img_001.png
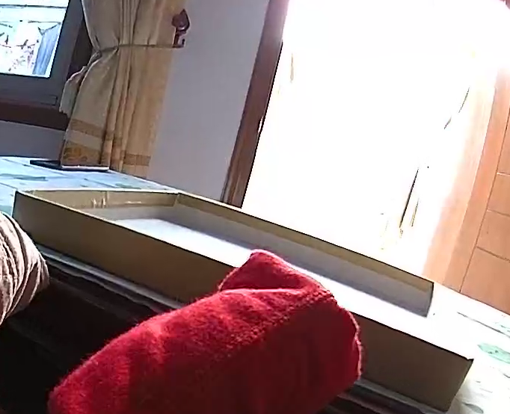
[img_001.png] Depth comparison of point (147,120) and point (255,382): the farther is point (147,120).
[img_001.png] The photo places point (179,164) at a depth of 1.35 m.
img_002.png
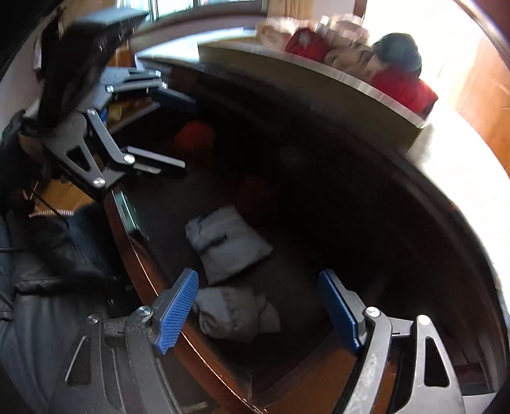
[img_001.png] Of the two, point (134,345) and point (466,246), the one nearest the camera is point (134,345).
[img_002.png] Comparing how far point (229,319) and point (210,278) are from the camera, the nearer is point (229,319).
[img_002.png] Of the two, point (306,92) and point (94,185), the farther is point (306,92).
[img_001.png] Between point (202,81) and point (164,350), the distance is 1.29 m.
